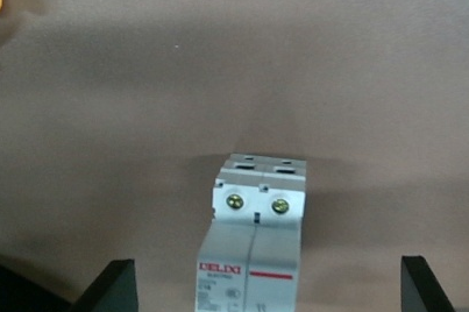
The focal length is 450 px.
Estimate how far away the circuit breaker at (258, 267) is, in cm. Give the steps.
Physical size ≈ 3.6 cm
Edges: (197, 261), (298, 271)
Size in the image = √((298 - 197)² + (271 - 261)²) = 101 px
Depth = focal length · physical size / size in the image = 450 · 3.6 / 101 = 16.0 cm
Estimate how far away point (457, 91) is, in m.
0.203
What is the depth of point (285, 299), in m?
0.160
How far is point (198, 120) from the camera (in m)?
0.211
